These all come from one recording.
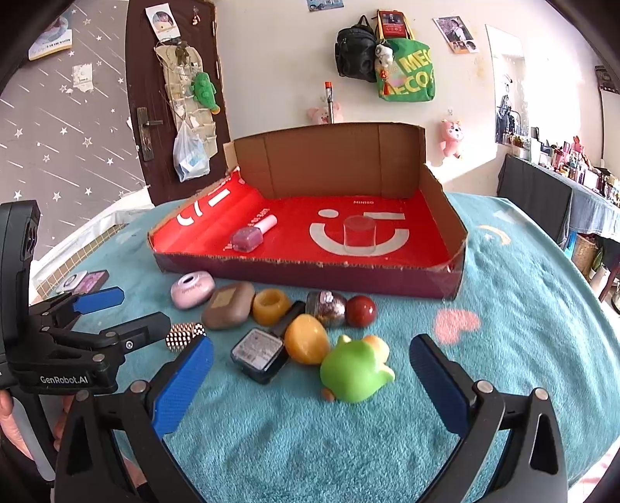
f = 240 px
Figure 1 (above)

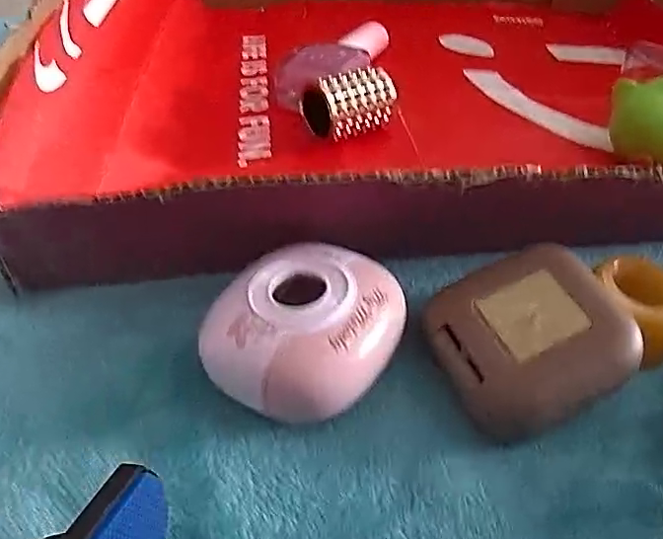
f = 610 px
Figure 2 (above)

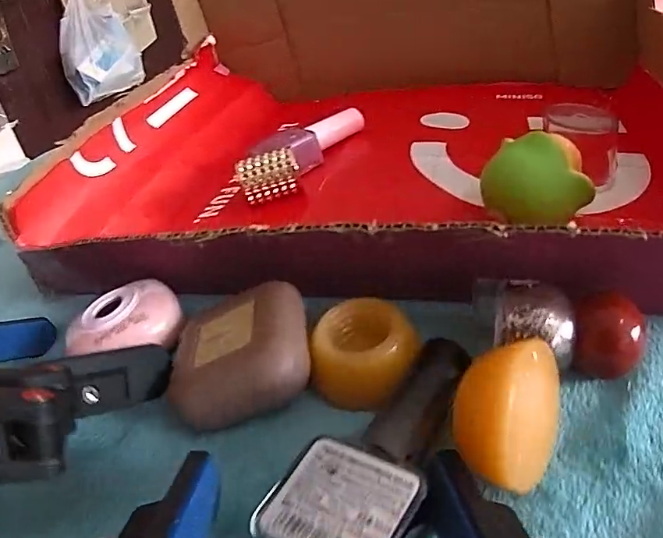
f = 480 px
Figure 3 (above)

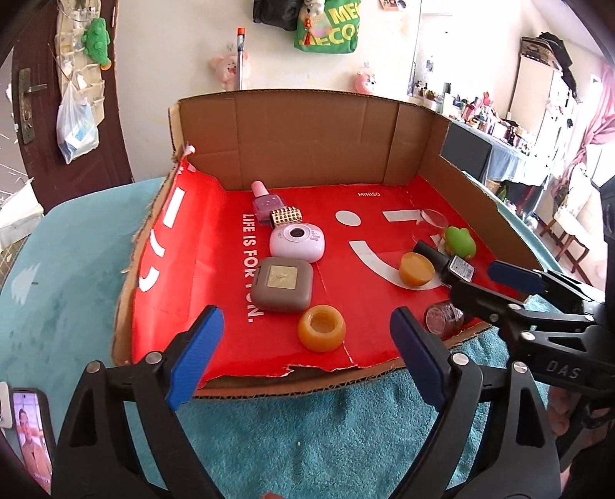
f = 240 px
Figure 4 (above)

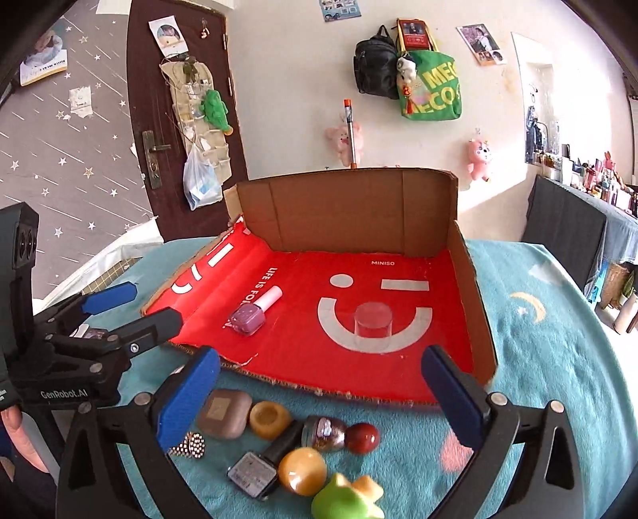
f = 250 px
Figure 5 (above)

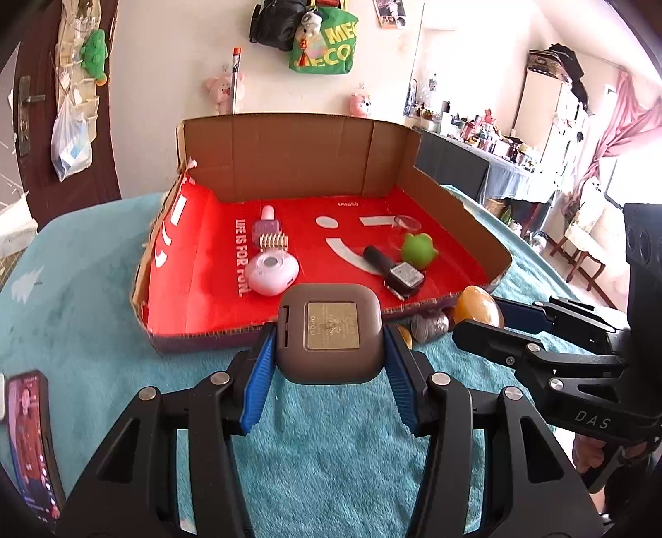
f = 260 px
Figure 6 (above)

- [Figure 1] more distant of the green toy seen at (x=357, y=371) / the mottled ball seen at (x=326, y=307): The mottled ball.
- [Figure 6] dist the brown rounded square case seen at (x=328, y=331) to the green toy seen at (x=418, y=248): 21.4 cm.
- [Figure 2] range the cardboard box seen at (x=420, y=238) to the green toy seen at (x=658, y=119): 12.1 cm.
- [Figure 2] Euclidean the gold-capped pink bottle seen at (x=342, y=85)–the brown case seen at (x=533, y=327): 12.5 cm.
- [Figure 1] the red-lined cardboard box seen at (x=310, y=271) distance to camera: 20.7 cm.
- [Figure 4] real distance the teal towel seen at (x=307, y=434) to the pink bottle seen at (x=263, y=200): 23.7 cm.
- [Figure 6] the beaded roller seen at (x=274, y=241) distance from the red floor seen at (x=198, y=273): 8.7 cm.
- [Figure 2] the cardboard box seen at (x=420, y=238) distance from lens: 18.2 cm.
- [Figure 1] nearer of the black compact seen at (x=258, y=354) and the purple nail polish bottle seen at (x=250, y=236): The black compact.
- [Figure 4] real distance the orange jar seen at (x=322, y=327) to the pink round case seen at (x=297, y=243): 7.9 cm.
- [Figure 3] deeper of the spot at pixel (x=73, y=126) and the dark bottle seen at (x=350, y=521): The spot at pixel (x=73, y=126).
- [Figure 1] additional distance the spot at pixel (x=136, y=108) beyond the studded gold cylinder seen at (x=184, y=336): 45.2 cm.
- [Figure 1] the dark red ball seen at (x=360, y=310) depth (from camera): 18.3 cm.
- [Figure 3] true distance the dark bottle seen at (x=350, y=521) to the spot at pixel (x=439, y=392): 4.5 cm.
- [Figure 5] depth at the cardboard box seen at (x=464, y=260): 22.6 cm.
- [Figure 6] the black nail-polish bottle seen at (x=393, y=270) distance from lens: 26.2 cm.
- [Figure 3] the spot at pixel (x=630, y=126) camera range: 26.2 cm.
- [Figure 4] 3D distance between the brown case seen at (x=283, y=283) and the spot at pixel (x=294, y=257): 3.2 cm.
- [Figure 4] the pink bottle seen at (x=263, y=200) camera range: 26.9 cm.
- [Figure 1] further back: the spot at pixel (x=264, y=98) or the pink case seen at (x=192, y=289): The spot at pixel (x=264, y=98).
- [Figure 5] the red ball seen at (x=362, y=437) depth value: 14.8 cm.
